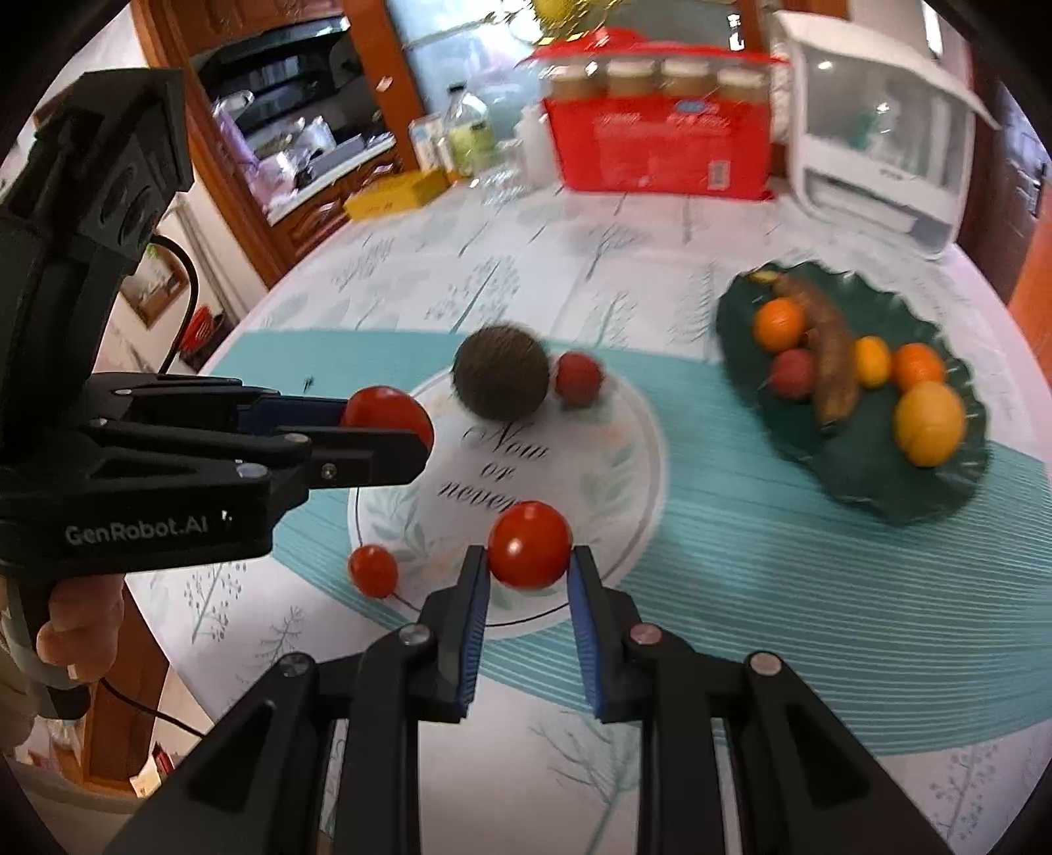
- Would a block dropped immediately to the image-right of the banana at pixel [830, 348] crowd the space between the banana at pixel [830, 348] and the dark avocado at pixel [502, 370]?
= no
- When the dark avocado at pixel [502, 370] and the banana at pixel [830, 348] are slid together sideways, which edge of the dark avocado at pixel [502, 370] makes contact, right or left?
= right
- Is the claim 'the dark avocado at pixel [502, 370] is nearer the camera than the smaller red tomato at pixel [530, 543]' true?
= no
